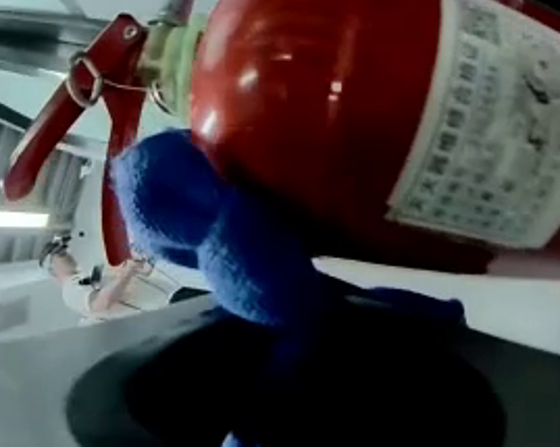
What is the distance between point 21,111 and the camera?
218.0 centimetres

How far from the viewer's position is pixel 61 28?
1.811 ft

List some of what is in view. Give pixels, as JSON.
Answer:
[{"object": "red lever", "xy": [75, 111]}, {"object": "cloth", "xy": [248, 279]}]

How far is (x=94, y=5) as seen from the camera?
47.4 cm

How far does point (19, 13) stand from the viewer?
52.0 centimetres

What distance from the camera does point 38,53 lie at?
60.2cm

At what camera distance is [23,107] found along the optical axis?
78.03 inches

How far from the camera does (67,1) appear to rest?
46.7 centimetres
